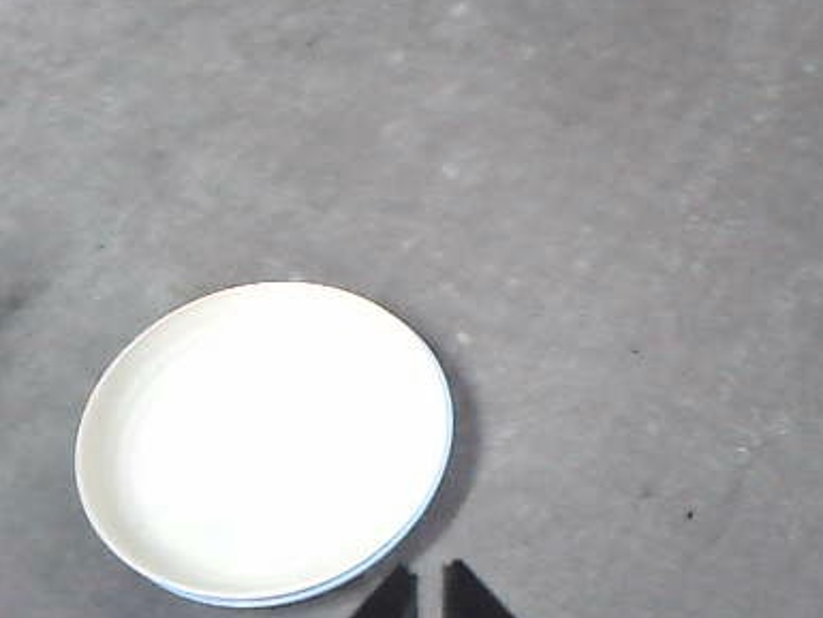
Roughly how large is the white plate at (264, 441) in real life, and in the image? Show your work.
True size ≈ 19.5 cm
Edges: (138, 568), (392, 314)
Size in pixels = √((392 - 138)² + (568 - 314)²) = 359 px
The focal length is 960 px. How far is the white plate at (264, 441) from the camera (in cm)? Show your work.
Distance = focal length · true size / size in pixels = 960 · 19.5 / 359 = 52.1 cm
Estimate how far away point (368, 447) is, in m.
0.527
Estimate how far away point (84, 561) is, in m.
0.529
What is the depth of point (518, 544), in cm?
49.6
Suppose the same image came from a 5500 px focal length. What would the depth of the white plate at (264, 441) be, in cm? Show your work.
Distance = focal length · true size / size in pixels = 5500 · 19.5 / 359 = 298.7 cm
